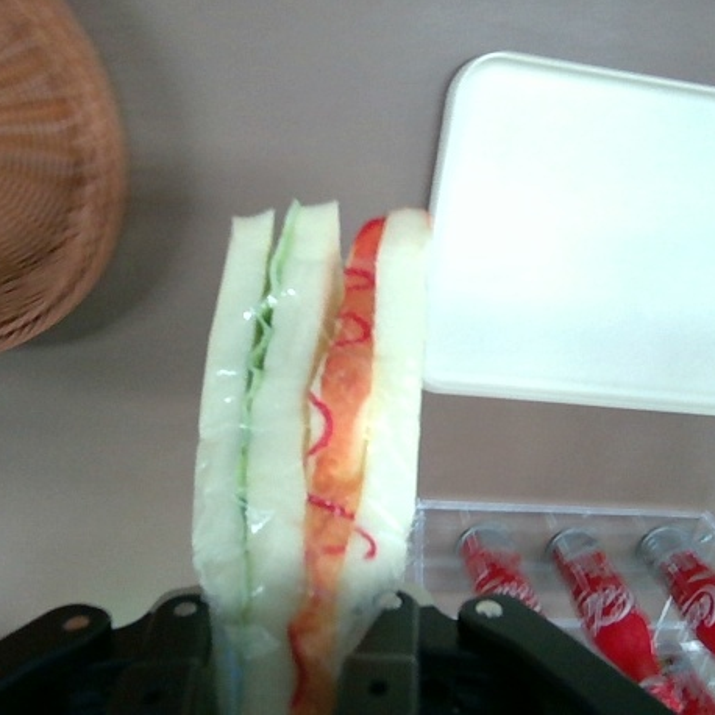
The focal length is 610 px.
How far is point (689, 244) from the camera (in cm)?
49.6
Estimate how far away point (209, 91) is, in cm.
42.5
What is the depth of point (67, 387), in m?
0.504
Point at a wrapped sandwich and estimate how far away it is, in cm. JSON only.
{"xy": [313, 433], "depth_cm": 11.4}
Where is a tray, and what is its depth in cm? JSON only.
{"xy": [664, 230], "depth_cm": 48.9}
